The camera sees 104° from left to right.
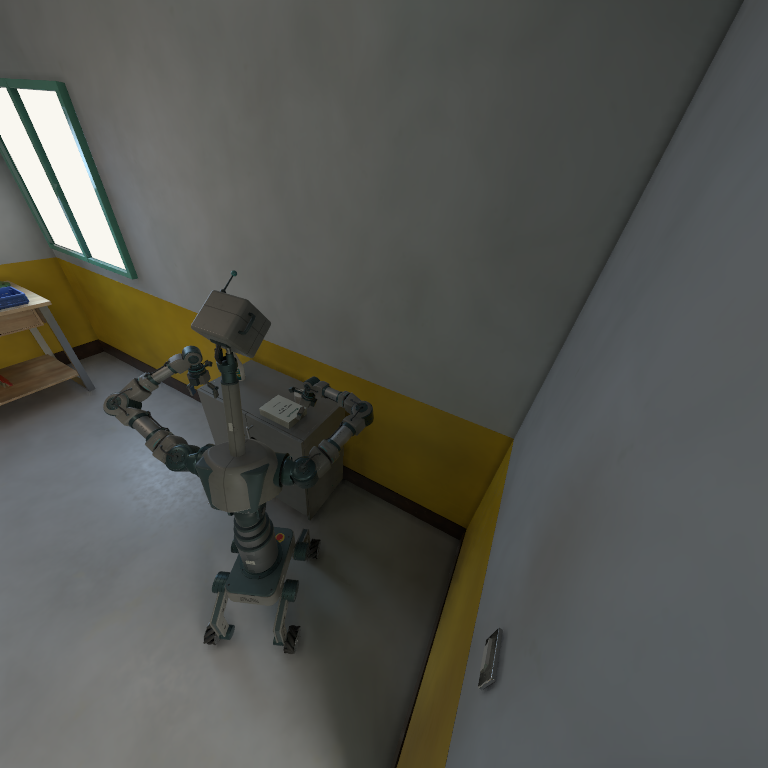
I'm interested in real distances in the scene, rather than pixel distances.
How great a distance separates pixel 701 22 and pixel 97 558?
3200 mm

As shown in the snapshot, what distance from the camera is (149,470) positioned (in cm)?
222.2

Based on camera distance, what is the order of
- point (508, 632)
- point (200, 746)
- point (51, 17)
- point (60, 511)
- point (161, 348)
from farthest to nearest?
1. point (161, 348)
2. point (60, 511)
3. point (51, 17)
4. point (200, 746)
5. point (508, 632)

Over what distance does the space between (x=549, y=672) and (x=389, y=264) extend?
4.278 ft

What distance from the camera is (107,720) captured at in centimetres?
126.3

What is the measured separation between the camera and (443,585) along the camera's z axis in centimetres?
181.1

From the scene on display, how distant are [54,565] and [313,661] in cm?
156.8

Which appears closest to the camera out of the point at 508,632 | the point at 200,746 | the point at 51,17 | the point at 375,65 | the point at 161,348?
the point at 508,632

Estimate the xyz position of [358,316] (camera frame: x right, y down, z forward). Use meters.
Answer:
(-0.130, -0.345, 1.523)

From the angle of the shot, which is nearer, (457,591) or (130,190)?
(457,591)

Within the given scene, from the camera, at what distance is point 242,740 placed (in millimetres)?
1258

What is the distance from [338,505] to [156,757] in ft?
4.22

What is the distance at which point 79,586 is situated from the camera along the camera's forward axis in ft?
5.31

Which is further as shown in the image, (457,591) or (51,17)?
(51,17)

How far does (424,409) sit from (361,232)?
921 mm

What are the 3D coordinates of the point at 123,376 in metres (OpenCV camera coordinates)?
(-2.660, -0.077, 3.040)

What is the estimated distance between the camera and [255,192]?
144.3 cm

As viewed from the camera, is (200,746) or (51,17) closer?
(200,746)

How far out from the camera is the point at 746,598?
19.6cm

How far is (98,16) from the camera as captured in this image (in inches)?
53.82

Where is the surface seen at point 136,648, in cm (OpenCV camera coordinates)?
(-120.4, 128.7, 144.9)

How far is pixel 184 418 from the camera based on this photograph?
2.67m

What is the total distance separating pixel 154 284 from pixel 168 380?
1.08 metres
